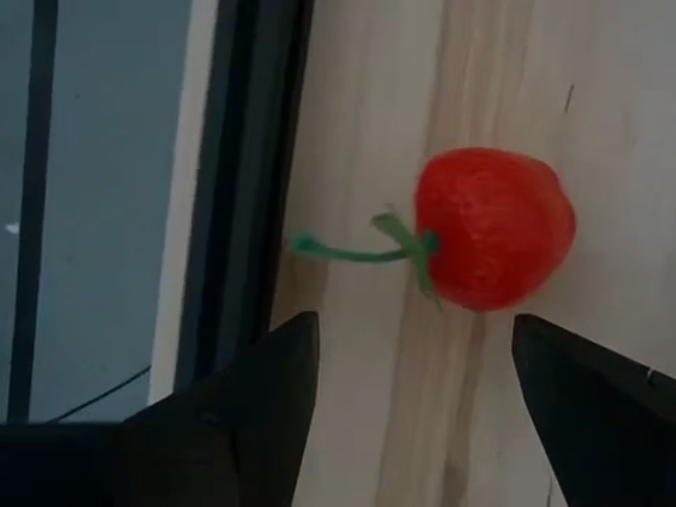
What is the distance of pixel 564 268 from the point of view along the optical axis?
122 millimetres

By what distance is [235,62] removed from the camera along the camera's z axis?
129 mm

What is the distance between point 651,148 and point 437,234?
65 mm

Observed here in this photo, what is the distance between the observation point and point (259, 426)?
0.068 meters

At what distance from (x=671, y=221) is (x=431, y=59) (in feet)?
0.259

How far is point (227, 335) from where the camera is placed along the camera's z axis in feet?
0.461

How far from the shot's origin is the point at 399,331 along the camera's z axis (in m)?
0.137

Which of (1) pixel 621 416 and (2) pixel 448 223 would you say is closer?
(1) pixel 621 416

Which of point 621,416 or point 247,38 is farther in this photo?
point 247,38

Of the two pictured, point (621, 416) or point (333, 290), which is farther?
point (333, 290)

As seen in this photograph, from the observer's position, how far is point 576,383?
0.075m

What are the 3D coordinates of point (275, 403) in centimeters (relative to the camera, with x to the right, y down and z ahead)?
(-1.0, 2.4, 7.4)

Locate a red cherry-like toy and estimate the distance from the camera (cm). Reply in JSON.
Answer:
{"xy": [493, 230], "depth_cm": 9.7}

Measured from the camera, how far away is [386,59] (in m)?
0.132

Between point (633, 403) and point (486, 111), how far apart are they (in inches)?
3.50

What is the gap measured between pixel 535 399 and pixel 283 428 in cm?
5.2

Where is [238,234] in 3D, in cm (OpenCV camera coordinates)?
(-2.8, -0.5, 13.5)

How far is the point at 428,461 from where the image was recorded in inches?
5.39
